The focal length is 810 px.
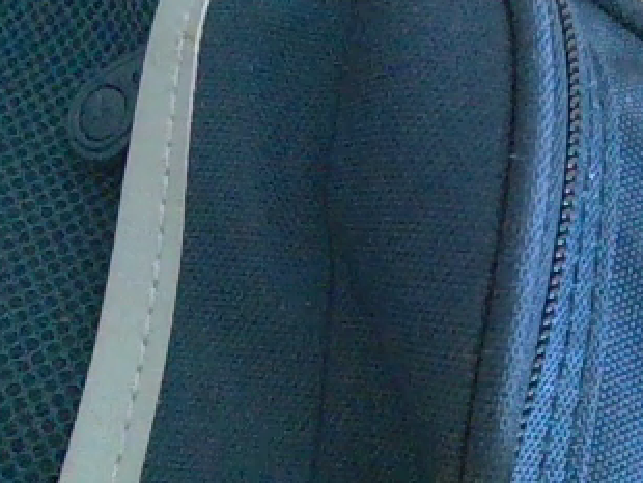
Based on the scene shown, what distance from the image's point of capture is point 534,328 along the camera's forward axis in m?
0.081

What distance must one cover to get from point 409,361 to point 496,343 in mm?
12

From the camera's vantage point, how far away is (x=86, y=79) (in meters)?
0.127

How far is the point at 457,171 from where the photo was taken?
89 millimetres

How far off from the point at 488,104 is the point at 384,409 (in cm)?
3.8

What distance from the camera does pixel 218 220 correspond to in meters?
0.115

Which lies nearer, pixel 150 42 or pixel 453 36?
pixel 453 36

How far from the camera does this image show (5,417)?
4.51 inches

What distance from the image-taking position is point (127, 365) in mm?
112

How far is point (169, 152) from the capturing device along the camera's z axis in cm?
11.8

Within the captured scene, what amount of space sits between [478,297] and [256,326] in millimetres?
38

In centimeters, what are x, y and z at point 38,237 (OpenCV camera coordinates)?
(-3.9, -0.1, 12.2)

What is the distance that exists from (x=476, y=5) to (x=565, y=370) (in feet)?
0.144

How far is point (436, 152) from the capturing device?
92mm

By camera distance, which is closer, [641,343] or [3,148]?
[641,343]

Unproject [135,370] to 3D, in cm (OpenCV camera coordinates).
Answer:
(-2.4, 1.7, 11.2)

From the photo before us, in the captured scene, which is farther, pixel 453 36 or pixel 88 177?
pixel 88 177

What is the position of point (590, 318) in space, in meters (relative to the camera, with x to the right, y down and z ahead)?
(0.031, 0.009, 0.090)

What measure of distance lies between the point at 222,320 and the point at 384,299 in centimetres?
2.8

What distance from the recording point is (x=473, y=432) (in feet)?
0.258
